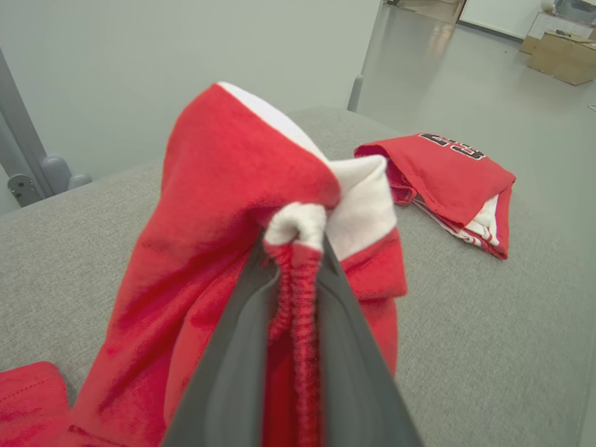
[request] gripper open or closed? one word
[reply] Closed
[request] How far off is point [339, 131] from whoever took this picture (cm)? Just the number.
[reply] 48.8
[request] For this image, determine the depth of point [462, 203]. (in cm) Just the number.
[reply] 35.5
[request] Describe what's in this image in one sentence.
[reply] A gripper is holding up a piece of red and white fabric over a grey surface, with another folded red item with dark lettering lying nearby.
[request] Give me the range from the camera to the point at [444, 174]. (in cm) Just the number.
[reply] 37.3
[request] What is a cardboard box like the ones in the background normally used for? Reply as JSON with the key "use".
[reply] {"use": "storing or shipping items"}
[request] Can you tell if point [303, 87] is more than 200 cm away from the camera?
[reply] No.
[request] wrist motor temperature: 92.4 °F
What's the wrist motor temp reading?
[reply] The wrist motor temperature reads 92.4 °F.
